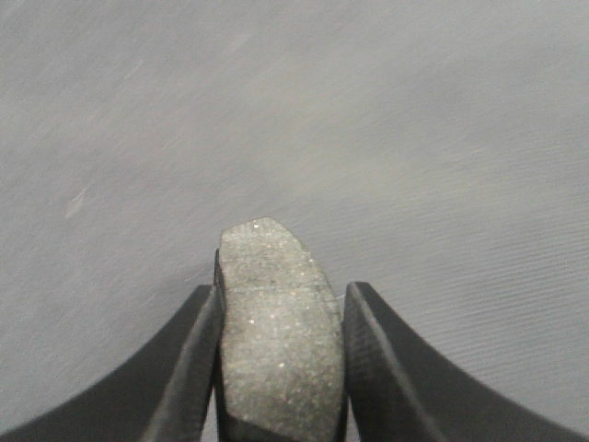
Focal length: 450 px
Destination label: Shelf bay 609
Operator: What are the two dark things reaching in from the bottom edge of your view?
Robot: Gripper fingers
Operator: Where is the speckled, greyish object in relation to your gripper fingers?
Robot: Between them
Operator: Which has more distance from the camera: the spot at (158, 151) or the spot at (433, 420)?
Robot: The spot at (158, 151), I'd say.
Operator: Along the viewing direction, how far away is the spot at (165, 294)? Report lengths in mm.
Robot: Its depth is about 211 mm.
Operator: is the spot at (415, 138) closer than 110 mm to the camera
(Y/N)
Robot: N
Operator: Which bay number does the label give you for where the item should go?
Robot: Bay 609
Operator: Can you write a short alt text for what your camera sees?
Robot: A robot gripper with dark fingers around a speckled grey-brown object above a blurry grey surface.
